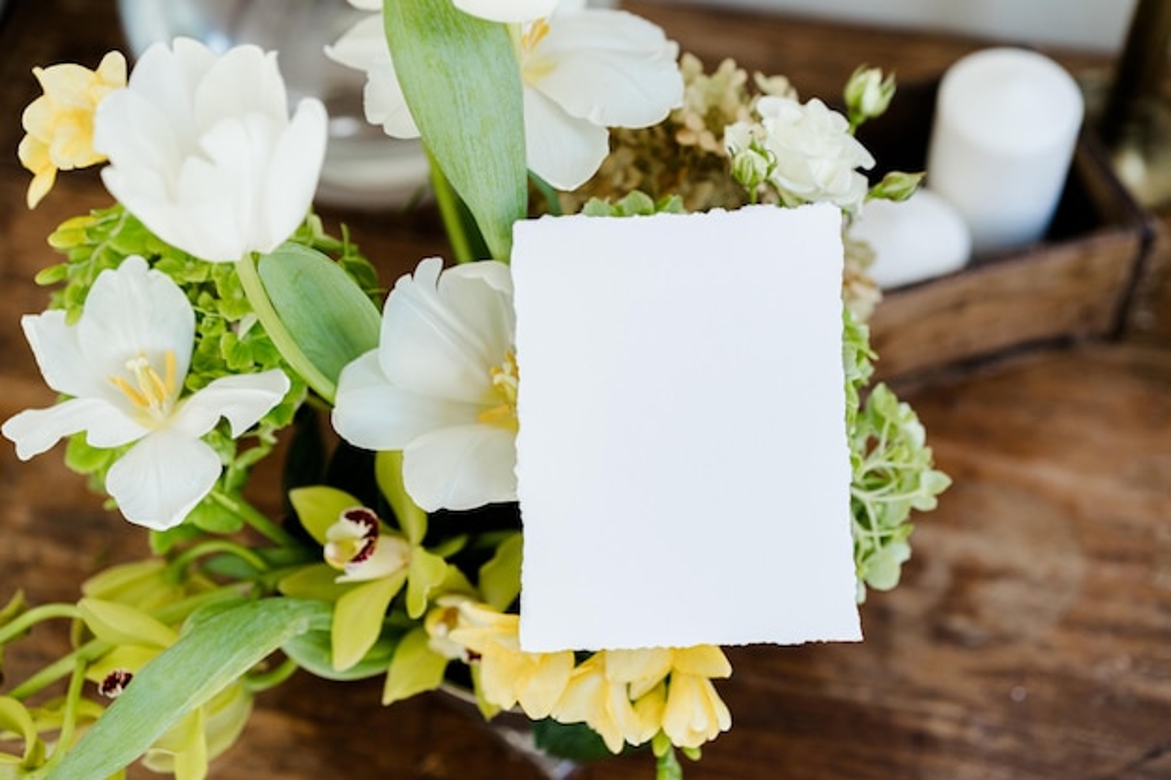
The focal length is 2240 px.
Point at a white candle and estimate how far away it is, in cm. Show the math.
Pixel: (1003, 144)
Edge pixels: (994, 251), (1012, 49)
Span in pixels = √((1012 - 994)² + (251 - 49)²) = 203 px
True span ≈ 10.7 cm
Distance = focal length · true span / span in pixels = 2240 · 10.7 / 203 = 118.1 cm
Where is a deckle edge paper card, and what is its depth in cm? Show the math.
Pixel: (681, 429)
Edge pixels: (678, 216), (685, 646)
Span in pixels = √((685 - 678)² + (646 - 216)²) = 430 px
True span ≈ 16.0 cm
Distance = focal length · true span / span in pixels = 2240 · 16.0 / 430 = 83.3 cm
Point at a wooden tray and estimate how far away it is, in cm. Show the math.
Pixel: (1020, 277)
Edge pixels: (878, 307), (1151, 236)
Span in pixels = √((1151 - 878)² + (307 - 236)²) = 282 px
True span ≈ 15.1 cm
Distance = focal length · true span / span in pixels = 2240 · 15.1 / 282 = 119.9 cm
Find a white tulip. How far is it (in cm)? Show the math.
Pixel: (440, 386)
Edge pixels: (434, 509), (440, 262)
Span in pixels = √((440 - 434)² + (509 - 262)²) = 247 px
True span ≈ 9.7 cm
Distance = focal length · true span / span in pixels = 2240 · 9.7 / 247 = 88.0 cm
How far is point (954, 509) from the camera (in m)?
1.201
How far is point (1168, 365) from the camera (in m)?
1.248
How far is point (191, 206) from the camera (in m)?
0.750
